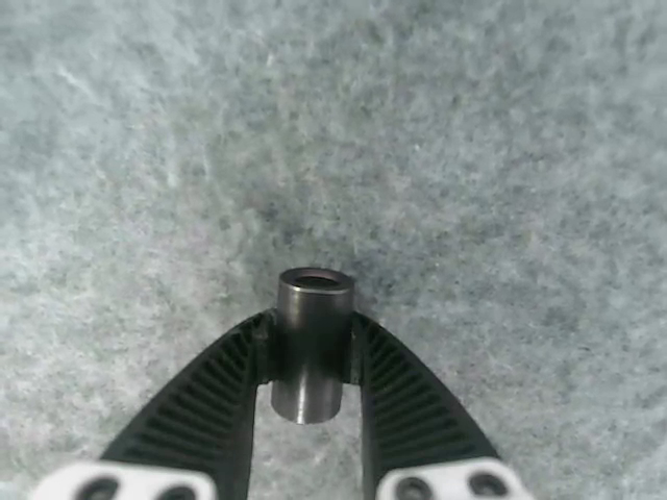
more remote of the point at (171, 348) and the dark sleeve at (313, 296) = point at (171, 348)
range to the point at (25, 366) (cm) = 13.7
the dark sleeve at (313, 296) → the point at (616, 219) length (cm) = 7.8
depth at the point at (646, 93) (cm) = 10.9
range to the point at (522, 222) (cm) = 11.9
